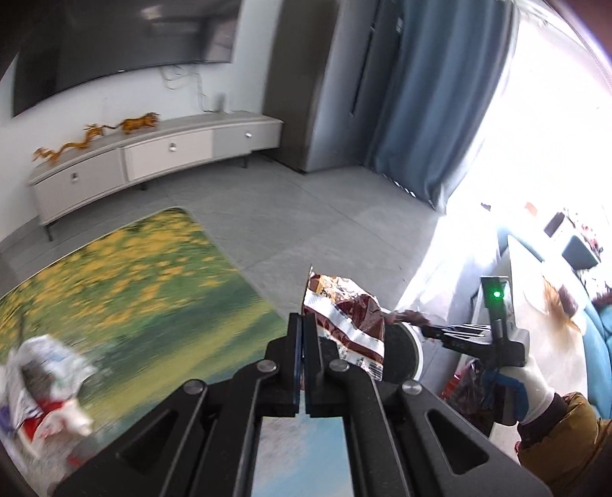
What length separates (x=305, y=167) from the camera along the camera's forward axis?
1743 millimetres

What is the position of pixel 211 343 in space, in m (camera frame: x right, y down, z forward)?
(-0.097, 0.092, 0.226)

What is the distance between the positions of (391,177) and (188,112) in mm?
1862

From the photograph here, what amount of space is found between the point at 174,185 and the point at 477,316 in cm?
193.5

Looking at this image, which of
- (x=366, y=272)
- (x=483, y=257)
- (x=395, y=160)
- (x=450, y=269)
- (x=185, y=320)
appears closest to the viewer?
(x=185, y=320)

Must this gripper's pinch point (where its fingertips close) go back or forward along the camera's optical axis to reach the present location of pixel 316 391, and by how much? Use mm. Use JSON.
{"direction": "back", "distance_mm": 61}

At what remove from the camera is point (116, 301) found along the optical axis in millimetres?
230

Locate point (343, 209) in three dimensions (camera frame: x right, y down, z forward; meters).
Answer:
(0.265, -0.307, 1.475)

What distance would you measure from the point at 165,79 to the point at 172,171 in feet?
2.159

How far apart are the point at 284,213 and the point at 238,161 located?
83.1 centimetres

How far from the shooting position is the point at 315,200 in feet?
4.890

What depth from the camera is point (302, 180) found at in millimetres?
1704

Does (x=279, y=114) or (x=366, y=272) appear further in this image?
(x=279, y=114)

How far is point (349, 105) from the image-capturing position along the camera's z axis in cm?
155.1

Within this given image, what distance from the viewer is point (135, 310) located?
23.0 cm

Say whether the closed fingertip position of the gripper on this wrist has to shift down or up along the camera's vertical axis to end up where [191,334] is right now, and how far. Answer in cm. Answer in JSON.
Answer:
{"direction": "down", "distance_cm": 5.0}

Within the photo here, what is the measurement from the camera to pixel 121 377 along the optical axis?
16.7 cm

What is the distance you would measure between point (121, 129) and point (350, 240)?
5.154 feet

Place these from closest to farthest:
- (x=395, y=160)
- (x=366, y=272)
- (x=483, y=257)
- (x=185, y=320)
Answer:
1. (x=185, y=320)
2. (x=366, y=272)
3. (x=483, y=257)
4. (x=395, y=160)

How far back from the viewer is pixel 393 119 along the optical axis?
1.741 meters

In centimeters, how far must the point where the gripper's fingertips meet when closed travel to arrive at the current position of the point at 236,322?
14.9

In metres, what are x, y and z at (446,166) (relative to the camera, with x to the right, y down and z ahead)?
(1.295, -0.819, 1.712)

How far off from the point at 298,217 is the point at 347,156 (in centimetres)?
104.5

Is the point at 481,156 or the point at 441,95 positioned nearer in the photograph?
the point at 441,95

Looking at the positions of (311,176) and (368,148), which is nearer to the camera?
(311,176)

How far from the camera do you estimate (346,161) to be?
201.8 cm

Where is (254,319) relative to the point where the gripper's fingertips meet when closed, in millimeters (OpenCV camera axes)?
(-55, 36, 132)
